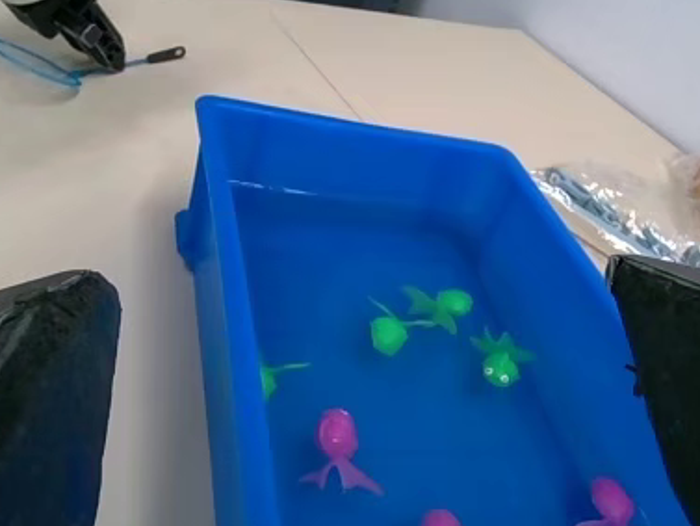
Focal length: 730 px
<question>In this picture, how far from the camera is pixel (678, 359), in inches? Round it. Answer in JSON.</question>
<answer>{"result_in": 3}</answer>
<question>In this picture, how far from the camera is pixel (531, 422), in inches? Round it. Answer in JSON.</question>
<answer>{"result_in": 14}</answer>
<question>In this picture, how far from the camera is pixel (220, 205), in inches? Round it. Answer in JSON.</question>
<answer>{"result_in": 12}</answer>
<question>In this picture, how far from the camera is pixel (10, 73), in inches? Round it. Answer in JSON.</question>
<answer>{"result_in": 19}</answer>
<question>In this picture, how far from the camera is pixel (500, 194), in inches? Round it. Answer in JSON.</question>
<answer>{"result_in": 17}</answer>
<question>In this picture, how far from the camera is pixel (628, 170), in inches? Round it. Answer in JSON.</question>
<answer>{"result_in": 25}</answer>
